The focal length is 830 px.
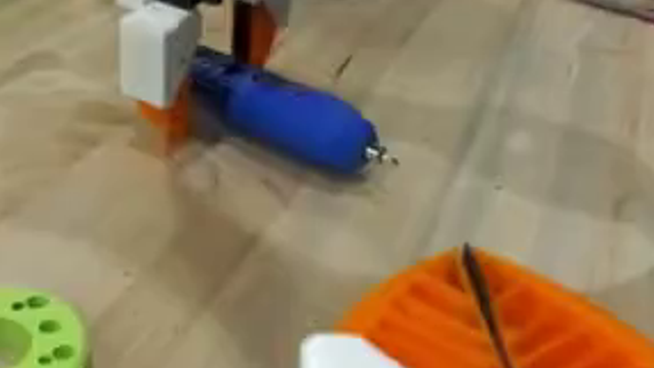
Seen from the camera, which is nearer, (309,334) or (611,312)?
(309,334)

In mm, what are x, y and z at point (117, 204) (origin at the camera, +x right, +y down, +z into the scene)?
(-125, 12, 489)

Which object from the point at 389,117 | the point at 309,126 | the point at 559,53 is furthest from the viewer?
the point at 559,53

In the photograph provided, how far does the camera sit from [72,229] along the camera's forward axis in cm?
46.5

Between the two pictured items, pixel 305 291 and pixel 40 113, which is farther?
pixel 40 113

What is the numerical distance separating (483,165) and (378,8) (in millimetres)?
279

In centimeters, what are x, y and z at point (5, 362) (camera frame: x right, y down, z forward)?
(-14.8, 8.2, 36.9)

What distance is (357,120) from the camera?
1.725 feet

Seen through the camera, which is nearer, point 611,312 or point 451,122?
point 611,312

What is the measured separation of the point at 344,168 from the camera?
0.529 meters

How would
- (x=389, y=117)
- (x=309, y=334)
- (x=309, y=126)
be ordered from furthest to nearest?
(x=389, y=117), (x=309, y=126), (x=309, y=334)

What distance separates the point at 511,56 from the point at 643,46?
132 millimetres

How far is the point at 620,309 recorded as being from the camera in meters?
0.455

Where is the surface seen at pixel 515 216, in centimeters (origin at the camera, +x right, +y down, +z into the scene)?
(11.5, 2.0, 52.2)

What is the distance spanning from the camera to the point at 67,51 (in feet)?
2.165

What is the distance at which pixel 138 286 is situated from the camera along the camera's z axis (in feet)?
1.409

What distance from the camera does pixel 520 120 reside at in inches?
24.73

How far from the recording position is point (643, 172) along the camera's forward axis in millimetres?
581

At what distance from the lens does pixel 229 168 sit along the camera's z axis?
0.535m

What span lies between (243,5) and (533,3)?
0.384 meters

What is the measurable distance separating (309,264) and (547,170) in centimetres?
19.8

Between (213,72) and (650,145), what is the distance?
0.315 m

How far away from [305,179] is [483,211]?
113 millimetres
